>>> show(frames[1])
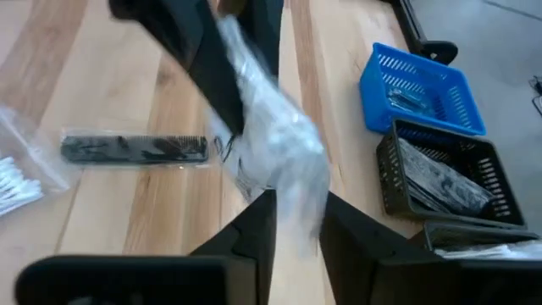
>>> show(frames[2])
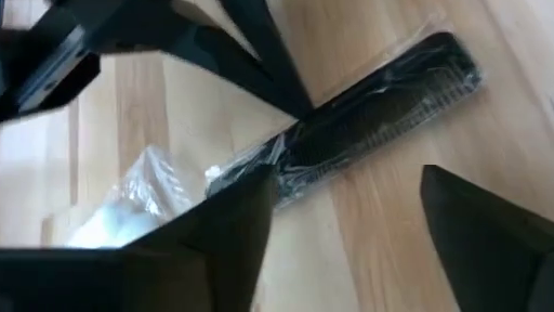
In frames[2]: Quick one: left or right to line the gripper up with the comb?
right
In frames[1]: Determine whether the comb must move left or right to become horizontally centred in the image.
right
